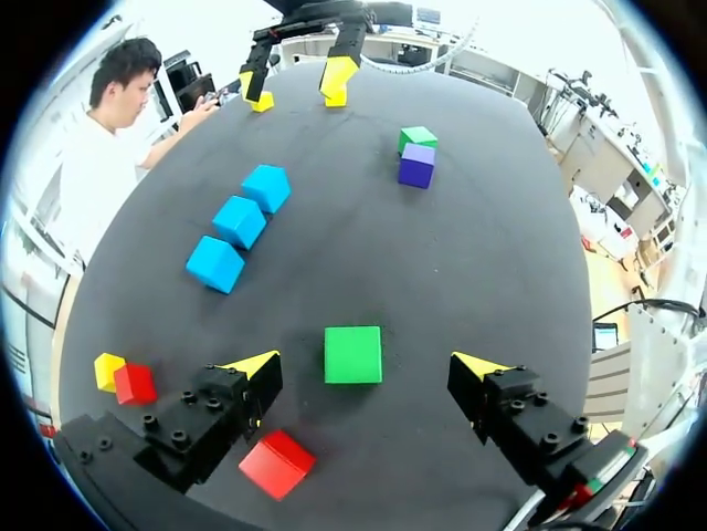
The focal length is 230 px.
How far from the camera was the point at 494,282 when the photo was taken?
168 mm

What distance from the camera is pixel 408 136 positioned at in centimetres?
20.7

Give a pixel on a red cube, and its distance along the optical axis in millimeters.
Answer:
[277, 462], 87 millimeters

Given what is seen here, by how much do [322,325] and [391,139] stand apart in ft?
0.751

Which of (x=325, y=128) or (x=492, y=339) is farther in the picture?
(x=325, y=128)

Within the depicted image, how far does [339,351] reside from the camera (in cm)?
11.8

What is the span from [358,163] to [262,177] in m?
0.102

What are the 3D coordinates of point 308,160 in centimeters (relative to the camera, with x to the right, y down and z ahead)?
(-6.1, -12.1, 23.1)

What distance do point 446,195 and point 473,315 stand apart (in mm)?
119

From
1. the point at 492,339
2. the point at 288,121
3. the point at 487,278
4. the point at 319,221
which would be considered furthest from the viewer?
the point at 288,121

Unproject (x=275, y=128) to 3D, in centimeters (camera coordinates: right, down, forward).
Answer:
(-12.8, -20.4, 27.3)

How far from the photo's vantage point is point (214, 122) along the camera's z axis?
0.313 metres

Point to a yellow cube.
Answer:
[109,367]

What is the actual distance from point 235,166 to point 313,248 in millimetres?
170

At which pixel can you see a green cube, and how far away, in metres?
[354, 354], 0.117 metres

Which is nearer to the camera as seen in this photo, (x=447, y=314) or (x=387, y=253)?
(x=447, y=314)

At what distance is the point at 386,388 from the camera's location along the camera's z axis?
0.134 m

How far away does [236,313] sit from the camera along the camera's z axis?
6.10 inches

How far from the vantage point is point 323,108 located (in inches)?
11.71

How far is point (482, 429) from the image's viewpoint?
6.5 cm
